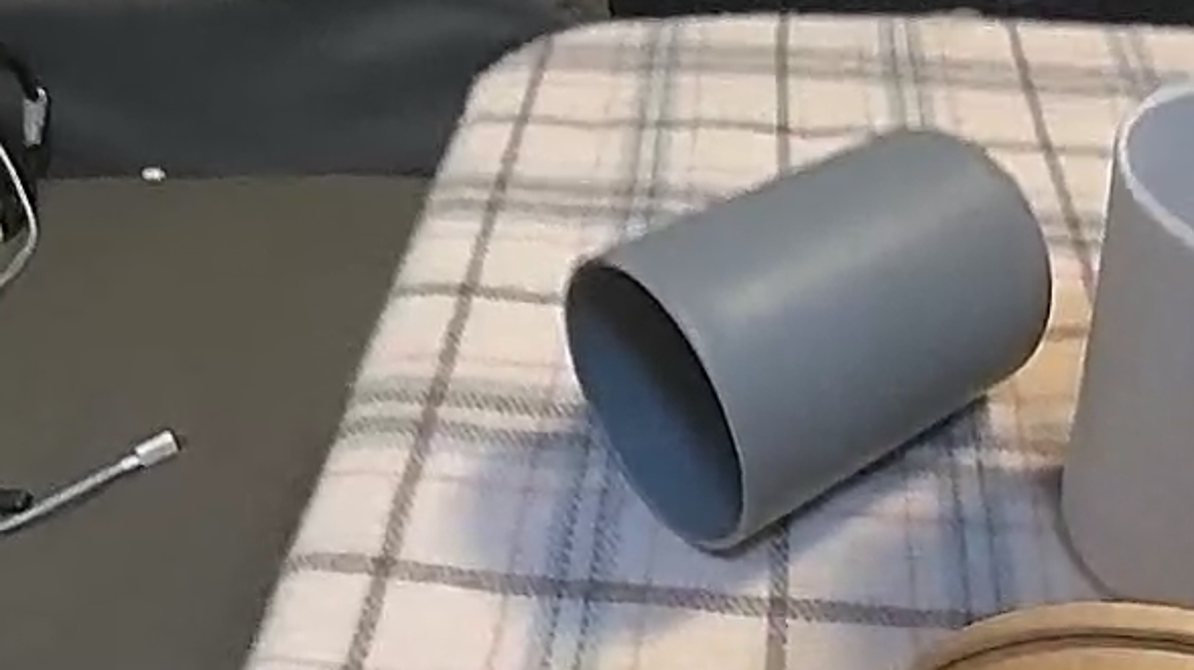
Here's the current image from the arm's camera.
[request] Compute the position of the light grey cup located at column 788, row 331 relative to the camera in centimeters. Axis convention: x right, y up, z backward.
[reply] (4.6, 1.9, -25.4)
